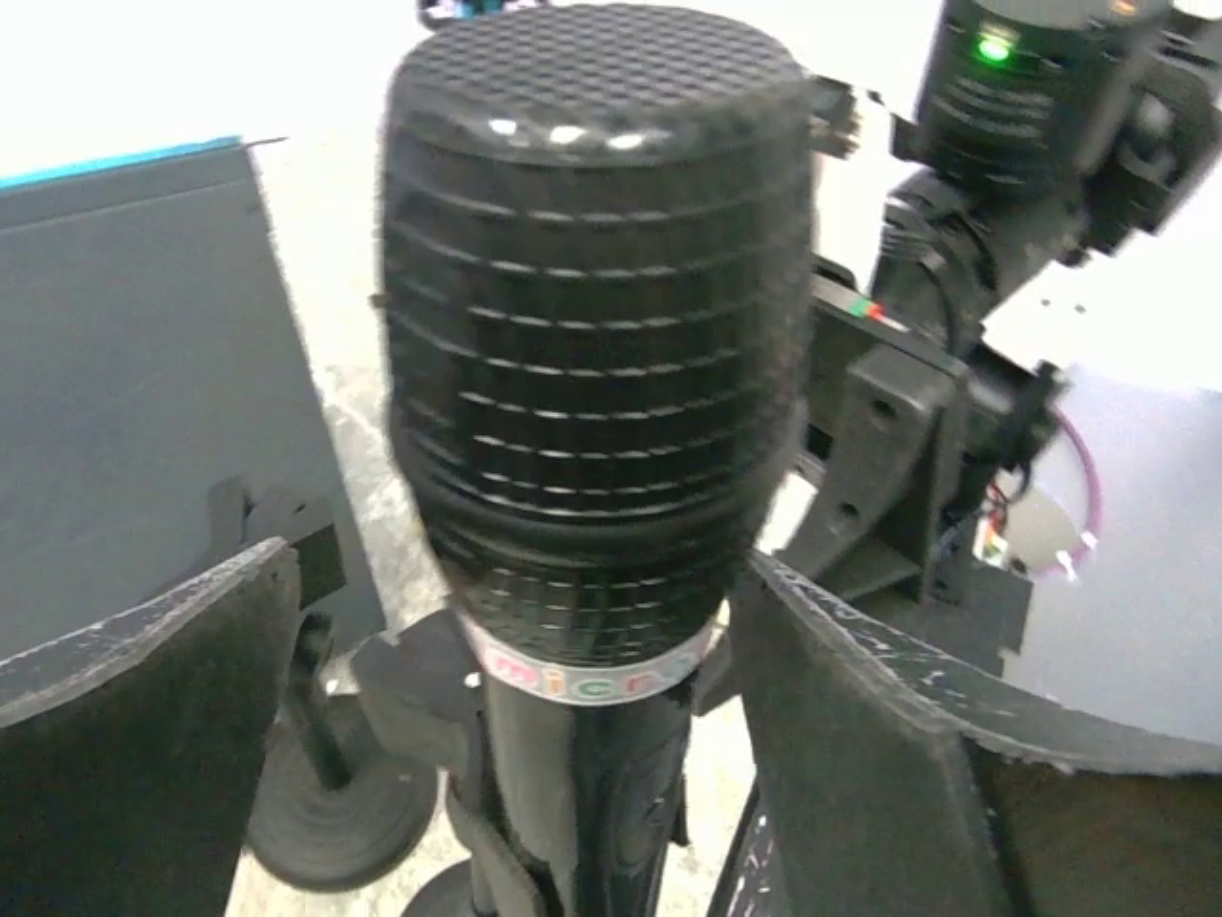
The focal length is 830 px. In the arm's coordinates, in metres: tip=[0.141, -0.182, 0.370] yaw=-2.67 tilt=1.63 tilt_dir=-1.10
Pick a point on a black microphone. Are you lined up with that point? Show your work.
Black microphone: at (590, 325)
Spot straight below the gripper: (514, 560)
Offset right in the image ≈ 0.009 m
Offset up in the image ≈ -0.025 m (measured in the arm's xy plane; from this camera angle, the point appears above the landing spot)
Image right, in the arm's axes = (cos(yaw), sin(yaw)) = (cos(-2.67), sin(-2.67)) = (-0.891, -0.454)
Image up, in the arm's axes = (-sin(yaw), cos(yaw)) = (0.454, -0.891)
Move = offset right × image right + offset up × image up = 0.009 × (-0.891, -0.454) + (-0.025) × (0.454, -0.891) = (-0.019, 0.018) m
Target = tip + move = (0.141, -0.182) + (-0.019, 0.018) = (0.122, -0.164) m
Length of the move = √((-0.019)² + 0.018²) = 0.026 m
Lined up (within 0.02 m)? 0.026 ≥ 0.02, so no
